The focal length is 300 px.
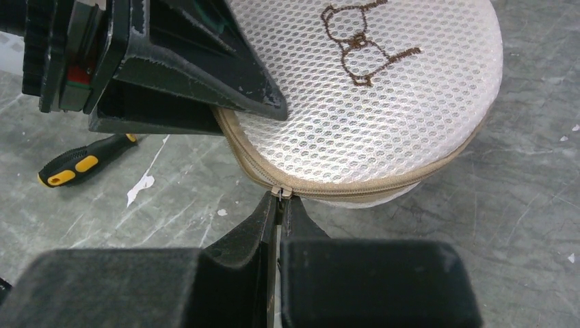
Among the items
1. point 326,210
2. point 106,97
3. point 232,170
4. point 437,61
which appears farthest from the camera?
point 232,170

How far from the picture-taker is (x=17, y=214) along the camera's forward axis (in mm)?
276

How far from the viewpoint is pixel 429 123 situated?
140 mm

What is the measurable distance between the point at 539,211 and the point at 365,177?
0.181 metres

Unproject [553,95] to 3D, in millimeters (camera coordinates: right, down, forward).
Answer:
(219, -57, 249)

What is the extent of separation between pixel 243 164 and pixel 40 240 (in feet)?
0.812

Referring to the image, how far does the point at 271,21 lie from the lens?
0.169m

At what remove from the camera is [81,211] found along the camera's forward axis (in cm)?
26.9

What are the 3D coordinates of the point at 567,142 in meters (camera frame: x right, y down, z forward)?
(0.219, -0.016, 0.237)

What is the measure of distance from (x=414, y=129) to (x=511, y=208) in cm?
15.0

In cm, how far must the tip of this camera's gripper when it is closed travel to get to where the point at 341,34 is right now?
9.6

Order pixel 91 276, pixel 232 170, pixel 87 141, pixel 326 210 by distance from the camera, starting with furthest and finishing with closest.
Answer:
pixel 87 141 > pixel 232 170 > pixel 326 210 > pixel 91 276

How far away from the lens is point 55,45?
88 mm

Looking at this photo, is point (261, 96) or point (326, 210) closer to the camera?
point (261, 96)

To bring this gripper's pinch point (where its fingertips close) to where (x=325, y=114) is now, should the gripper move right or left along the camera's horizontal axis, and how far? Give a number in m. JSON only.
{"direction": "right", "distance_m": 0.021}

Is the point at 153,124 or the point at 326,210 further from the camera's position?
the point at 326,210

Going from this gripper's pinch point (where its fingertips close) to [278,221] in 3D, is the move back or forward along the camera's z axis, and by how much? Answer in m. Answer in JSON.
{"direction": "back", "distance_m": 0.042}

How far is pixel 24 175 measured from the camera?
0.942 feet

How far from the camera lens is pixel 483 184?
0.770 ft

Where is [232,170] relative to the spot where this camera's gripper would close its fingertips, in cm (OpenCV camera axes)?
(-5.0, -1.2, 11.4)

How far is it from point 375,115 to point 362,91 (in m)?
0.015

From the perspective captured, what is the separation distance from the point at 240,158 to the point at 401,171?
0.252 feet

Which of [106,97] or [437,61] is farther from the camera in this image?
[437,61]

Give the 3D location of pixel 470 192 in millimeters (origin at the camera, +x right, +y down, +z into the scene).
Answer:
(139, 24, 234)

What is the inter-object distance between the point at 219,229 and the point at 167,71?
0.576ft

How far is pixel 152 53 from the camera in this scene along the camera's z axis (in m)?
0.090

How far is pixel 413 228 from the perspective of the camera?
23.1 centimetres
